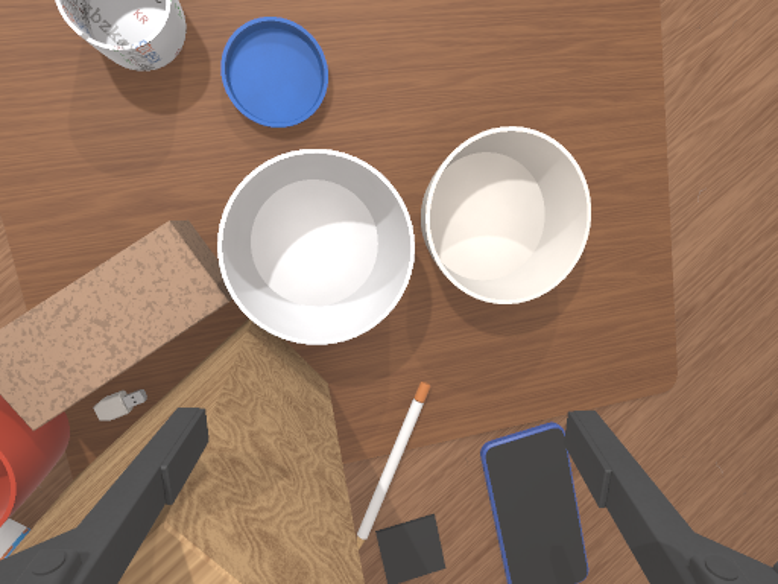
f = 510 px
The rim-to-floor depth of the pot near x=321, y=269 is 6.0 cm.
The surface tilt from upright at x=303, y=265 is 90°.
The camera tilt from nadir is 13°.
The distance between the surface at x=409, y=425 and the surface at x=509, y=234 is 15.9 cm.
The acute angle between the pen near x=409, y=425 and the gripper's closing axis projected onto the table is 68°.
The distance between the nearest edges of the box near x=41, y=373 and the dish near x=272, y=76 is 7.7 cm.
